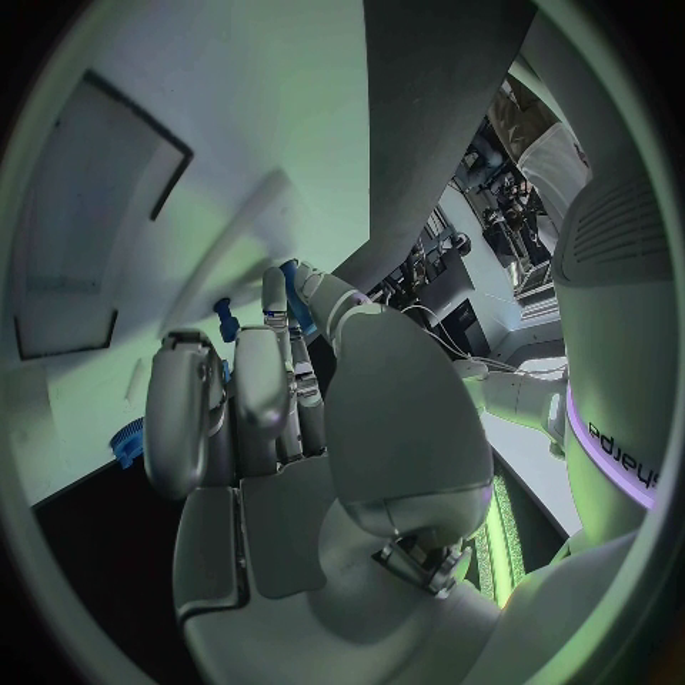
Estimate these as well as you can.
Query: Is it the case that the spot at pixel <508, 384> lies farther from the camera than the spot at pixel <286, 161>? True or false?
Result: true
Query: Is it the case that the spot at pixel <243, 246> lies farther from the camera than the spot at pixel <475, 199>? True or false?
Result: false
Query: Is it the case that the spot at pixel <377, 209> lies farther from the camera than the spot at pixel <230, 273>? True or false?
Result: true
